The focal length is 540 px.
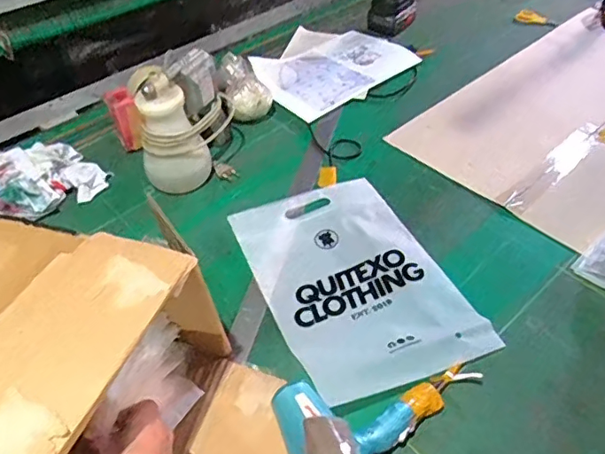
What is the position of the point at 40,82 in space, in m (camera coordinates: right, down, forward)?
(-0.925, -0.508, 1.894)

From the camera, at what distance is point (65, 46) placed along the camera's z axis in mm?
2012

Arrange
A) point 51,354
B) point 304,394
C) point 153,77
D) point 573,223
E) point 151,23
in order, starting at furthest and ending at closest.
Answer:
point 151,23, point 573,223, point 153,77, point 304,394, point 51,354

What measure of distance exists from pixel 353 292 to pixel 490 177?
462mm

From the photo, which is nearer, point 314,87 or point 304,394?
point 304,394

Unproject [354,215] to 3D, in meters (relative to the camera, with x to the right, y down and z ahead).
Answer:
(0.081, -0.019, 0.836)

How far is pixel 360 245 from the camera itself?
31.45 inches

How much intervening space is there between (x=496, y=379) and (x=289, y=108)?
63.7cm

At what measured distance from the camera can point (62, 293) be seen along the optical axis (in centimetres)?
45.7

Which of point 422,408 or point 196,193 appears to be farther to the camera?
point 196,193

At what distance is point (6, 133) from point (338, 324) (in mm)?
783

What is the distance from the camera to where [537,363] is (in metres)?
0.659

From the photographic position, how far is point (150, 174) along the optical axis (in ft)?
2.907

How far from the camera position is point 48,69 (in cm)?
191.0

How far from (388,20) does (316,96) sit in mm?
307

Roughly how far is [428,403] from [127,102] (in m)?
0.663

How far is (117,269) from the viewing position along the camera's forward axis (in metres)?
0.484

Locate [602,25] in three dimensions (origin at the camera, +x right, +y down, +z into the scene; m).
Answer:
(0.697, -0.468, 1.245)

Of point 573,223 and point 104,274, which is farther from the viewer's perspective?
point 573,223

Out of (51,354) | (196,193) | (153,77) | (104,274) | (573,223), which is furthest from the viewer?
(573,223)

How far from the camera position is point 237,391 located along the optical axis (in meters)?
0.647

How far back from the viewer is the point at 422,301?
72.9 cm

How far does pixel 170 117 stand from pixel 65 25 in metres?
1.106
